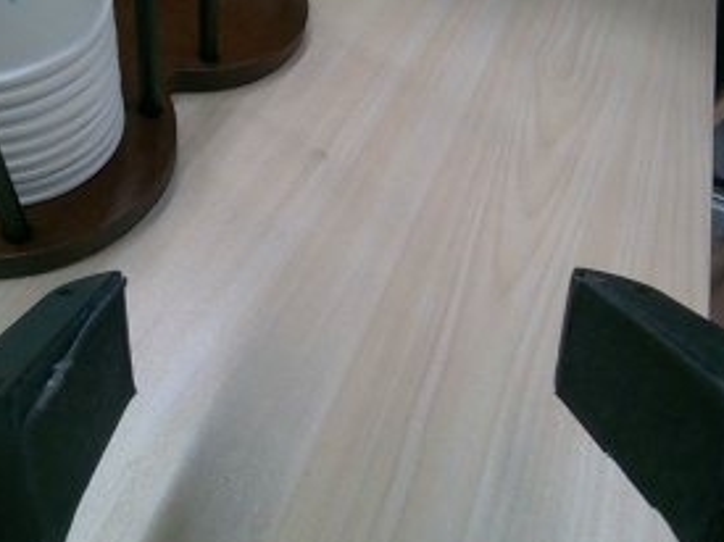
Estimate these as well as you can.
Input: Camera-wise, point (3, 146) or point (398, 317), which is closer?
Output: Point (3, 146)
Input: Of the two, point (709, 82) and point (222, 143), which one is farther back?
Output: Point (709, 82)
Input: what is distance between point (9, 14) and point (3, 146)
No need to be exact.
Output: Approx. 36 millimetres
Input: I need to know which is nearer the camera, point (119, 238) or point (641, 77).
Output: Point (119, 238)
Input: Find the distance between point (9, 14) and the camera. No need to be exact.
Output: Approx. 117 millimetres
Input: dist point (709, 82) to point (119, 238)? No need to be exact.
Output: Approx. 293 millimetres
